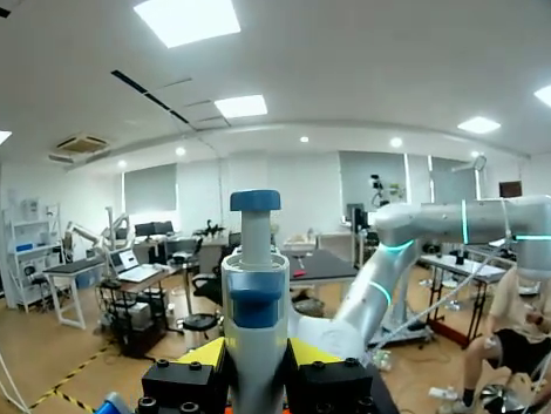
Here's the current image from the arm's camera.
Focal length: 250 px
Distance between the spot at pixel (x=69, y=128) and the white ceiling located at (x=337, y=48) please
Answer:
10.8 ft
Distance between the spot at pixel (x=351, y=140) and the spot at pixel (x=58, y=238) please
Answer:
19.5 ft
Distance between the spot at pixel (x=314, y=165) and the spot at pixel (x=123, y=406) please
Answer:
17.9 ft
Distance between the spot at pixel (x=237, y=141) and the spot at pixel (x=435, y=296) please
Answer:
13.6 ft
